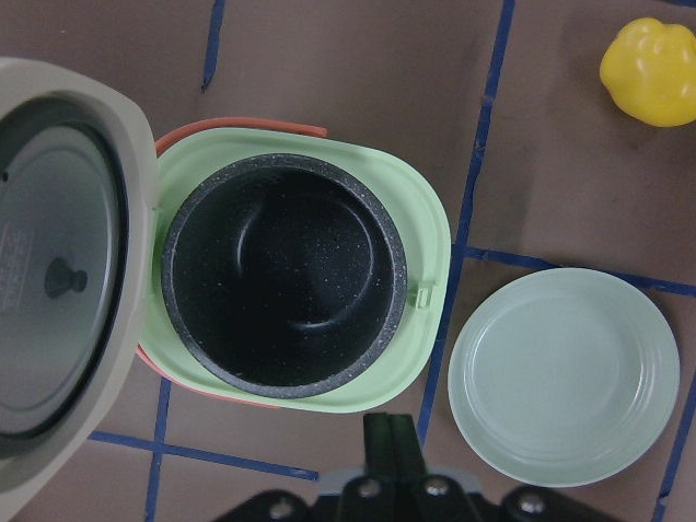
The point at [623, 31] — depth? Measure in cm. No need to be exact. -> 39 cm
What is the distance between the camera and the pot located at [281, 278]? Measure in cm. No need to be exact. -> 40 cm
How far does the point at [246, 477] lie from the point of view of this shot? Measure in cm. No need to be exact. -> 49 cm
